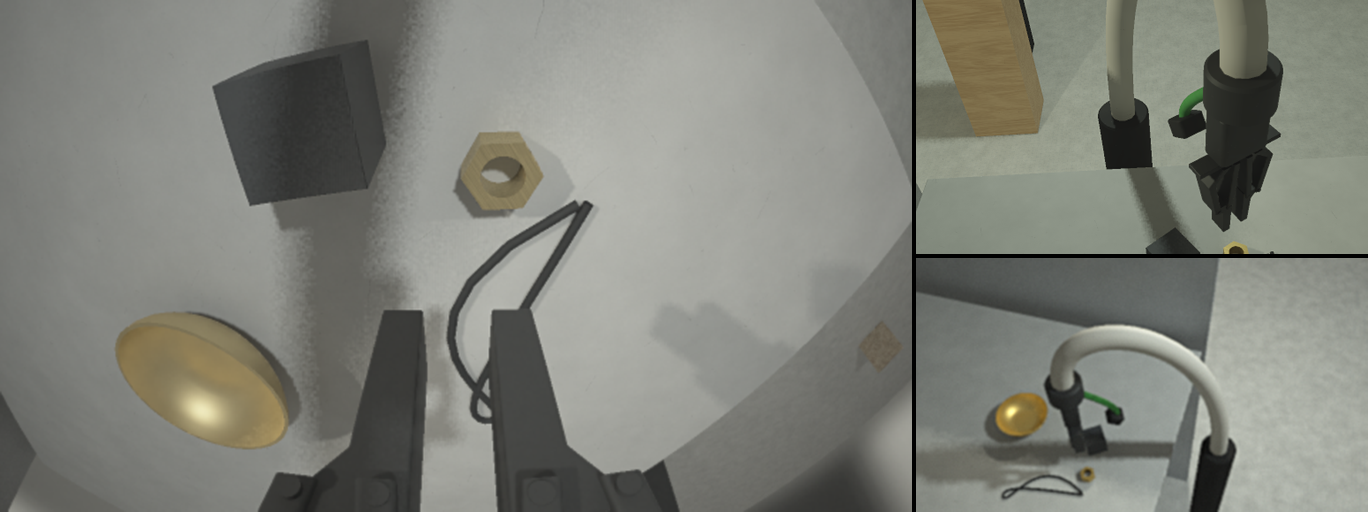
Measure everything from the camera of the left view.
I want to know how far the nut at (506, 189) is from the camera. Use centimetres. 19.9 cm
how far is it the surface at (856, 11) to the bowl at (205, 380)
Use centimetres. 186.6 cm
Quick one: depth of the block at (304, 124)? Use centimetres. 13.8 cm
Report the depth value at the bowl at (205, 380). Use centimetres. 29.1 cm
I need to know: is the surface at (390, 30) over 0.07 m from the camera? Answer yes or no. Yes
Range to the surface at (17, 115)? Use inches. 6.5 in
